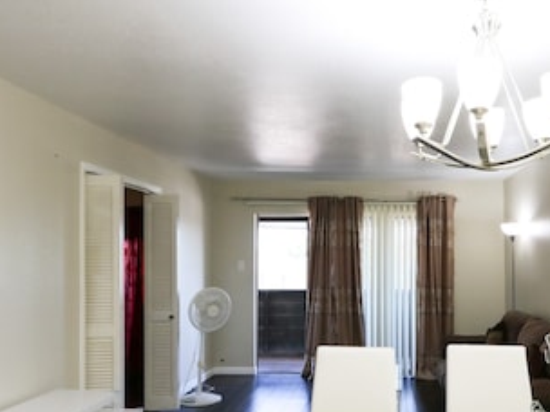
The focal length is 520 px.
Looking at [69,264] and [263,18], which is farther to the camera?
[69,264]

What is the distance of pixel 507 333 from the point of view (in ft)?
15.9

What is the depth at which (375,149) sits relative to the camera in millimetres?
4329

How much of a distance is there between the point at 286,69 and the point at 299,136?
1.37 meters

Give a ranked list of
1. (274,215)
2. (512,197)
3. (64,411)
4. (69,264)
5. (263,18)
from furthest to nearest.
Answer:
(274,215), (512,197), (69,264), (64,411), (263,18)

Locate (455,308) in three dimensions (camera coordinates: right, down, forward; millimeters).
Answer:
(2150, 1219, 5813)

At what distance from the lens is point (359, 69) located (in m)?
2.60

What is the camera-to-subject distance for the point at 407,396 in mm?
4975

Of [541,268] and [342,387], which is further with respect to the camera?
[541,268]

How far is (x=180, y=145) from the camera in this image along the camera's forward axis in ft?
15.3

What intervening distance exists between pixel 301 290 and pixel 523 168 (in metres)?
3.20

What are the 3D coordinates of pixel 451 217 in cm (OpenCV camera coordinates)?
(206, 14, 578)

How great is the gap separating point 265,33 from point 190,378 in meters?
4.25

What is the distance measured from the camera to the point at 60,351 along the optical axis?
143 inches

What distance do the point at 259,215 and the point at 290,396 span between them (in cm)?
225

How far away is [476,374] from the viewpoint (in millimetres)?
2277

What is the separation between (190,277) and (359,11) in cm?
415

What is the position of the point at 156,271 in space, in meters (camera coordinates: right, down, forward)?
(-1.03, 0.63, 4.98)

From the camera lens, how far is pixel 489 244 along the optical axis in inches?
230

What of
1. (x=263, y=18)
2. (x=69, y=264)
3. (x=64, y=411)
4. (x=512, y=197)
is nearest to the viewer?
(x=263, y=18)

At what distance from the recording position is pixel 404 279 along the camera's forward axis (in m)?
5.93

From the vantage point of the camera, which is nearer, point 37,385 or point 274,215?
point 37,385

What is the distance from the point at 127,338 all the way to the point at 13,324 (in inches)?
80.7
